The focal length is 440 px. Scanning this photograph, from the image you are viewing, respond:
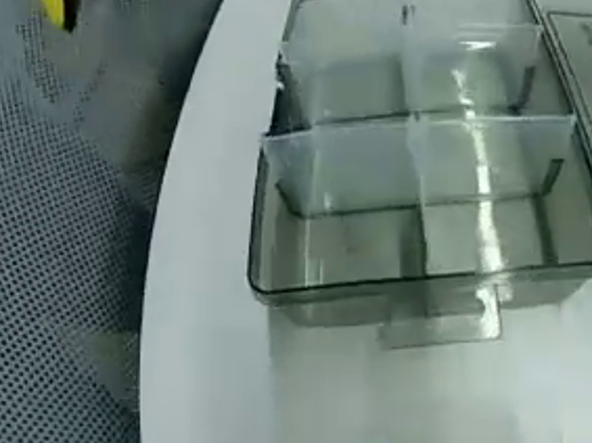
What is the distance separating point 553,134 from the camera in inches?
5.30

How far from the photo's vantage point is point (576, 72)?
166mm

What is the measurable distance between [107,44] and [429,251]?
24.8 cm

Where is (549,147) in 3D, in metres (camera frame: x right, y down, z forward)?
(0.090, -0.029, 0.140)

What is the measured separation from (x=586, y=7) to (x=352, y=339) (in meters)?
0.207

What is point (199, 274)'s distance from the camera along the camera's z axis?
8.00 inches

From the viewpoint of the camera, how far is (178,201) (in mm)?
227

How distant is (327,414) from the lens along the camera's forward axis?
15.7 cm

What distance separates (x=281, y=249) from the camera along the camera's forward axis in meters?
0.166

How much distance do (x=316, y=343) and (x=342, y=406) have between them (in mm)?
27

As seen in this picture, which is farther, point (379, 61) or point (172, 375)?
point (379, 61)

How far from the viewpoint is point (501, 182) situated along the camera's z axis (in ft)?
0.542

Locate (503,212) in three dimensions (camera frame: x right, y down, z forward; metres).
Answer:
(0.087, -0.005, 0.173)

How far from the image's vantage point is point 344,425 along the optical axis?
153mm

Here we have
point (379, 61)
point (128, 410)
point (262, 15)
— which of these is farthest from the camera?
point (262, 15)

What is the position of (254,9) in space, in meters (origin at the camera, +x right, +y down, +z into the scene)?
(-0.041, -0.152, 0.298)

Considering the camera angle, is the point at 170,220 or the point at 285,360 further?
the point at 170,220

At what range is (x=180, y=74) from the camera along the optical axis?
1.009ft

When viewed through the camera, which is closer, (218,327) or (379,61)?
(218,327)

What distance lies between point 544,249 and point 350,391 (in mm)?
99

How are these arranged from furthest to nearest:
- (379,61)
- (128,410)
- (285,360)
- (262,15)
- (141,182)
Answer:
(262,15) > (141,182) > (379,61) > (128,410) > (285,360)

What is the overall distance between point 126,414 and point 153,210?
11.7 cm

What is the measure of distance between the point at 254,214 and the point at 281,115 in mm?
47
